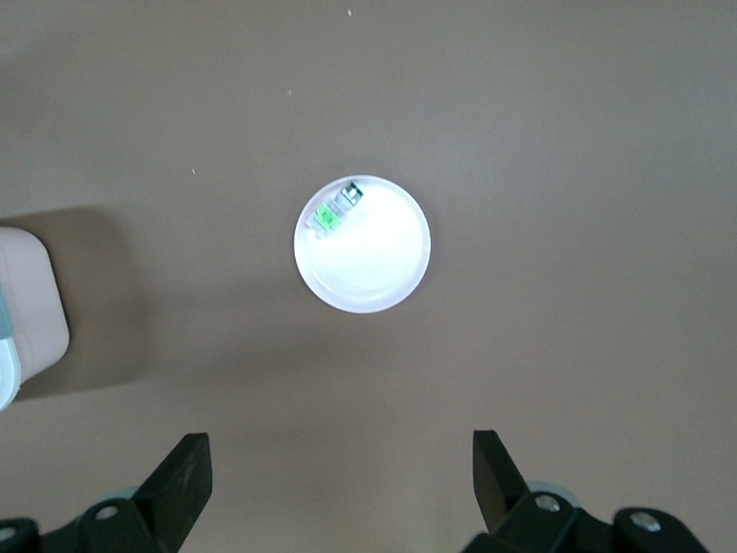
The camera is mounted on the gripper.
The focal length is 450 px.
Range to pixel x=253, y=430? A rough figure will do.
66 centimetres
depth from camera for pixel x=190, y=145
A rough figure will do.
60 centimetres
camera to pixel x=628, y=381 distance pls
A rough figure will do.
65 centimetres
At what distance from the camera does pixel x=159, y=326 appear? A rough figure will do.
63 centimetres
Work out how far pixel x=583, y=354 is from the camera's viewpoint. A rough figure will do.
65 centimetres
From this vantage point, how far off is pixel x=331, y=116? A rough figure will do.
59 centimetres
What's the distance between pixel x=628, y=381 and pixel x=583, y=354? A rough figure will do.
8 centimetres
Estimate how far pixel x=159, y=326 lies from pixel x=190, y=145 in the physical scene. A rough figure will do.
26 centimetres
